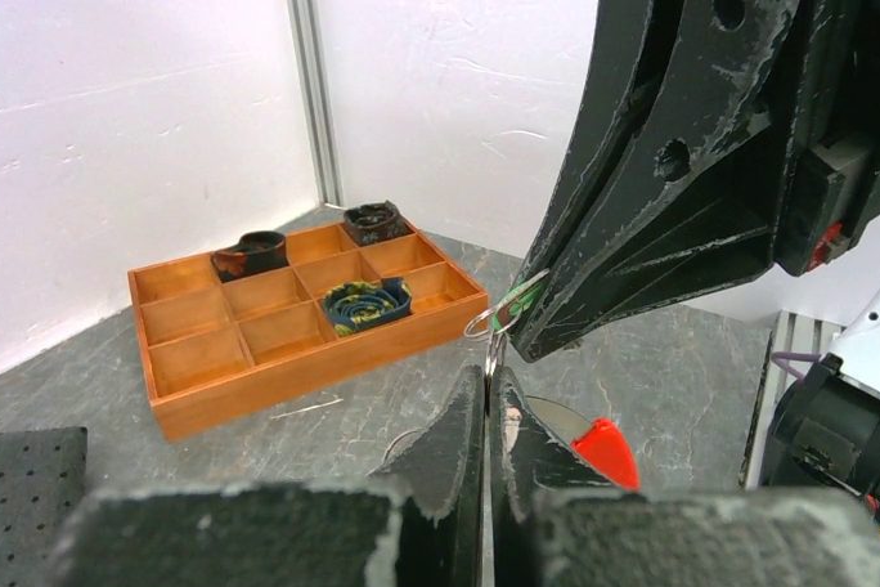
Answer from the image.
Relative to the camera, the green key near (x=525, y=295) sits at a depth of 162 mm.
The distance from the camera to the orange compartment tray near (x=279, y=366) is 527 mm.
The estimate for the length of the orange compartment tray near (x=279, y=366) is 347 mm.
